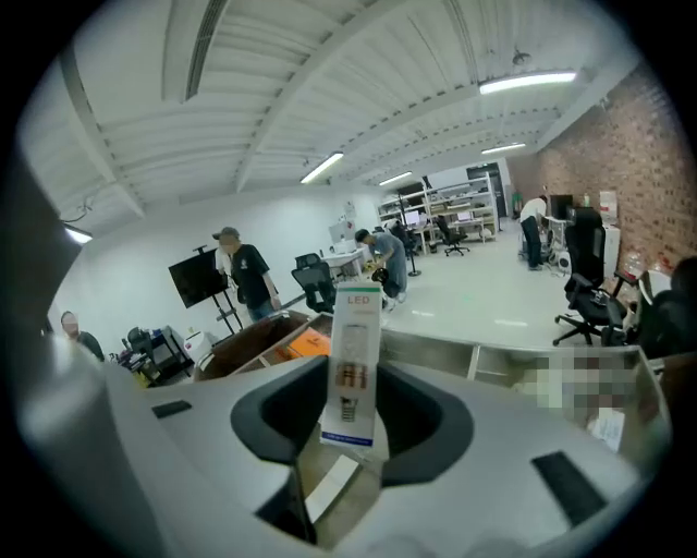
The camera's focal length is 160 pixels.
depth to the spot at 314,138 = 2.17m.
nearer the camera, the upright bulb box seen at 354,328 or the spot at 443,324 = The upright bulb box seen at 354,328.
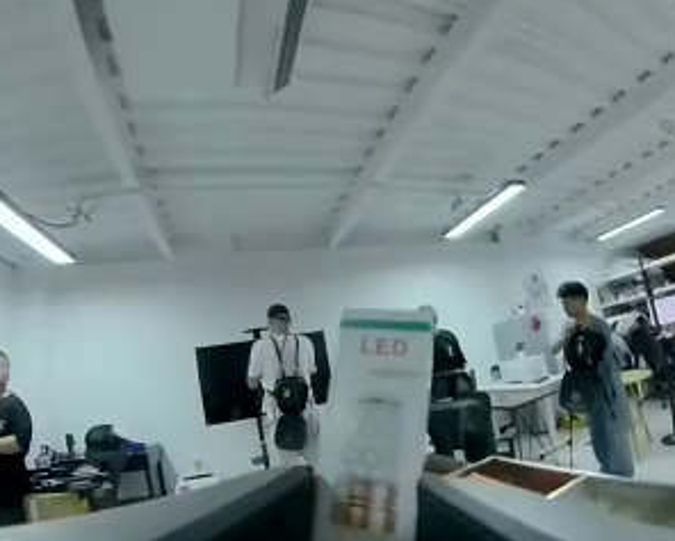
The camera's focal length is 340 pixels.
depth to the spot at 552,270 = 4.62m.
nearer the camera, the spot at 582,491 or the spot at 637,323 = The spot at 582,491.
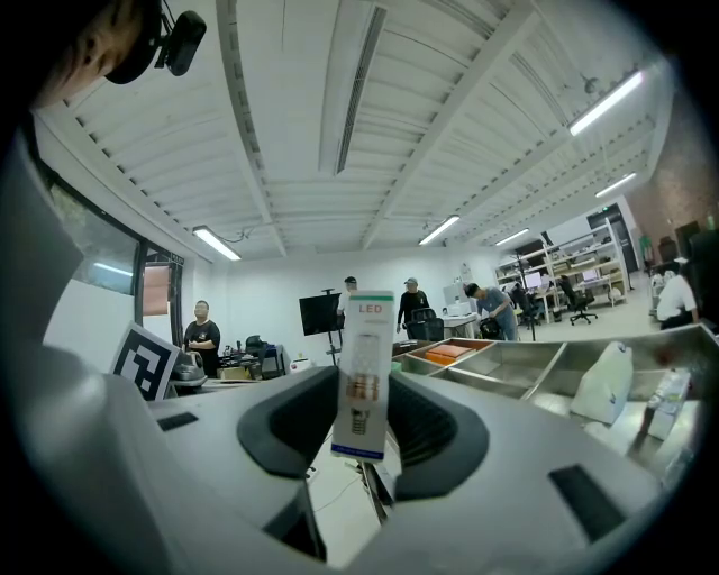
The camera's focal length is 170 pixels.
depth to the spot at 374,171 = 1.91m.
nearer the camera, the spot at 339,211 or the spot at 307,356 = The spot at 339,211.
